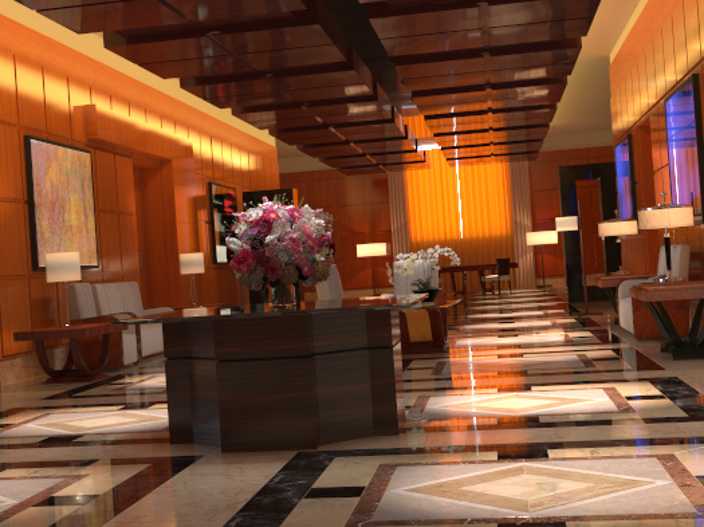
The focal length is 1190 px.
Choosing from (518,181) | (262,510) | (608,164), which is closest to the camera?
(262,510)

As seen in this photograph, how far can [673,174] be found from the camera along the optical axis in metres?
13.5

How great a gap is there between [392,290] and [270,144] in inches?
326

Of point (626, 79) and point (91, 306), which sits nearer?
point (91, 306)

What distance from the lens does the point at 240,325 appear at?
6318 mm

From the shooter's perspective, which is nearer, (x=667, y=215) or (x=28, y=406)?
(x=28, y=406)

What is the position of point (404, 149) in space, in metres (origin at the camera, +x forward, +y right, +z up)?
(24.86, 1.07, 2.37)

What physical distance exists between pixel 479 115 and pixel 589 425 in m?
13.8

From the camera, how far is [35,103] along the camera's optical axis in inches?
508

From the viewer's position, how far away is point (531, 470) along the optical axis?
5.33 meters

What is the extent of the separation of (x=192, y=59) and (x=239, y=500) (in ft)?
27.7

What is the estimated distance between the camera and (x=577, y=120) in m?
30.1

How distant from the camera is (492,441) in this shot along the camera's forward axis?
620 cm

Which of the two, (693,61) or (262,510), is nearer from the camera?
(262,510)

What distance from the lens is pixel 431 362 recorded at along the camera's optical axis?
11.2 metres

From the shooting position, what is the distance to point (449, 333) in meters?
15.4

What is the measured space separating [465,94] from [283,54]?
4944 mm

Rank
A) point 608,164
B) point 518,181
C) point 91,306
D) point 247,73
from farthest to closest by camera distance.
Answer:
point 518,181, point 608,164, point 247,73, point 91,306

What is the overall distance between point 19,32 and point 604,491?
9.72 m

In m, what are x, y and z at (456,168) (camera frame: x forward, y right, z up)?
(33.71, 2.92, 2.68)

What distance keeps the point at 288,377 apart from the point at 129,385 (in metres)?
4.76

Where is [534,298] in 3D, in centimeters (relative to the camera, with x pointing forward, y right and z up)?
(2527, 380, -73)

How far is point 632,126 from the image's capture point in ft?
57.9
